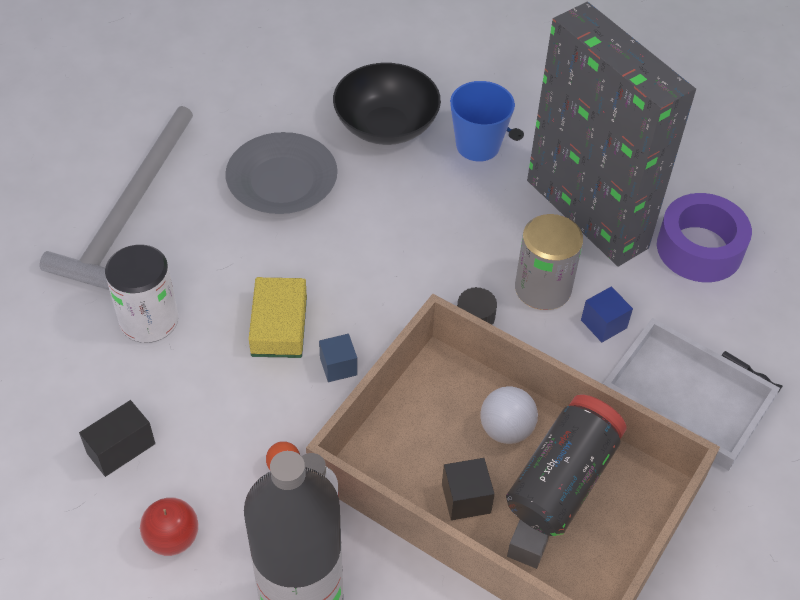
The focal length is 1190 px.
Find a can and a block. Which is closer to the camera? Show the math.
Can: pixel (548, 261), depth ≈ 144.0 cm
Block: pixel (527, 545), depth ≈ 128.2 cm
Depths: 128.2 < 144.0
Closer to the camera: block
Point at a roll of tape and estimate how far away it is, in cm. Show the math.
Location: (711, 219)
Edge pixels: (662, 223), (745, 251)
Span in the image = √((745 - 662)² + (251 - 223)²) = 88 px
True span ≈ 11.1 cm
Distance = focal length × true span / span in the image = 1190 × 11.1 / 88 = 150.1 cm
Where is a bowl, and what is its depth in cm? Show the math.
Location: (386, 102)
Edge pixels: (333, 104), (440, 104)
Span in the image = 440 - 333 = 107 px
True span ≈ 15.3 cm
Distance = focal length × true span / span in the image = 1190 × 15.3 / 107 = 170.2 cm
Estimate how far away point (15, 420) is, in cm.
140.6
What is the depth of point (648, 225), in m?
1.536
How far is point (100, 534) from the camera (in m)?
1.320
